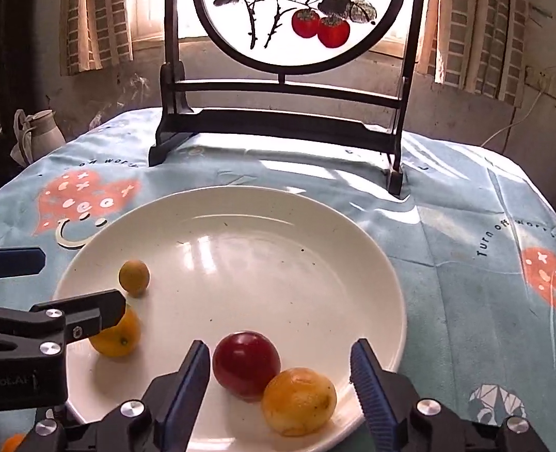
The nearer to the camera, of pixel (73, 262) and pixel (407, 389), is pixel (407, 389).
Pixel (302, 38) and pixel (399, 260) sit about 12.2 inches from each other.
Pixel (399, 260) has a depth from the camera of 11.1 inches.
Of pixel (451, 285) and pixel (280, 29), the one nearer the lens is pixel (451, 285).
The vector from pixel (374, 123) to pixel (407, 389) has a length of 41.9 inches.
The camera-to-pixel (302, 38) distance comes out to 14.7 inches.
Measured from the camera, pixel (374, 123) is 40.1 inches away.
